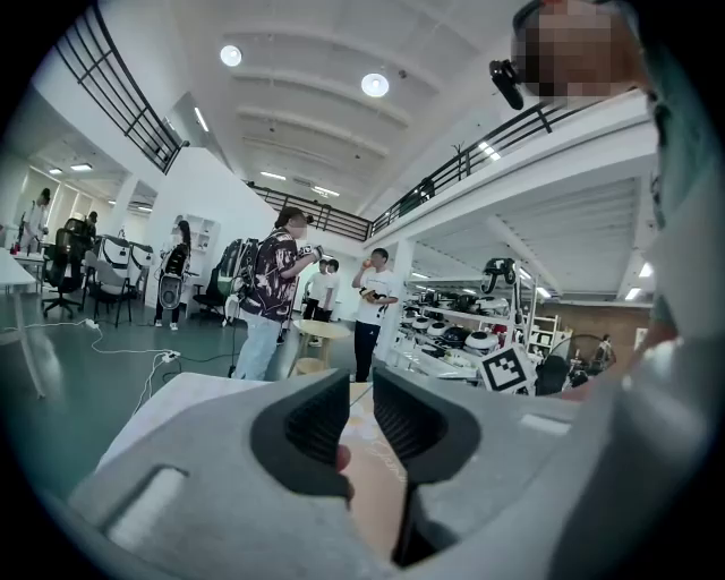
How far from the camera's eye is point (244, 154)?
4898mm

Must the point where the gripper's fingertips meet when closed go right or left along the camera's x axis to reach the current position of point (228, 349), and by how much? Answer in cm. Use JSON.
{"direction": "left", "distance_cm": 180.5}

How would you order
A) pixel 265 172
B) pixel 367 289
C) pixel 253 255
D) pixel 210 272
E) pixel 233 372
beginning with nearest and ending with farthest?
pixel 253 255, pixel 233 372, pixel 367 289, pixel 210 272, pixel 265 172

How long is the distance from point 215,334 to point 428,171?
636.1 centimetres

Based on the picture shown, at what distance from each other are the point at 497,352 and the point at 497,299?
6.084 ft

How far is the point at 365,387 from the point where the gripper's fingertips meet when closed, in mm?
670

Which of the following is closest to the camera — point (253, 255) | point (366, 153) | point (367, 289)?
point (253, 255)

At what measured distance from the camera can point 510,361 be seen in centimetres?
18.6

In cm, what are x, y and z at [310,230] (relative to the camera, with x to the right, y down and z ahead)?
(-159.8, -178.4, 502.9)

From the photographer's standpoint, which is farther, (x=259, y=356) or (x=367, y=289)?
(x=367, y=289)

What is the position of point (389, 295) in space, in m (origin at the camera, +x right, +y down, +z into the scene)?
(0.332, 0.090, 2.109)

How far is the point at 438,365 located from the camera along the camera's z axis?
241.2 centimetres

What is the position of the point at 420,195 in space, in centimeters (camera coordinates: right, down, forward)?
(130.8, -208.0, 345.0)

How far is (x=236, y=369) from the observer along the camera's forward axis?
1.269 meters

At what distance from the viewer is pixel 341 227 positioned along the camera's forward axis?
547.4 cm

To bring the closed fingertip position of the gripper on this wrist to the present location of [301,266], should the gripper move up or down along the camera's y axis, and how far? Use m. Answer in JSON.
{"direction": "up", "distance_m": 0.208}

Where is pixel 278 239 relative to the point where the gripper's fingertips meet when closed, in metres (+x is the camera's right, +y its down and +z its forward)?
(-0.601, -0.394, 0.996)

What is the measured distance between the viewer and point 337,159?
220.00 inches

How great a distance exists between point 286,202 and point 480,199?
5.212 metres

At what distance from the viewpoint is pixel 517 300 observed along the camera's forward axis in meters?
1.120

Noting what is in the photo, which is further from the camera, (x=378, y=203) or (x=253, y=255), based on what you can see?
(x=378, y=203)

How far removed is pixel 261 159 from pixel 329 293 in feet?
22.571

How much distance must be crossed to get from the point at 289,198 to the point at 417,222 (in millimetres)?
4267

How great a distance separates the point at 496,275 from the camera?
1469mm

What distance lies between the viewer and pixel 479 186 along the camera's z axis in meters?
1.678

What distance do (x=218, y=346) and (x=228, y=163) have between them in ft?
23.257
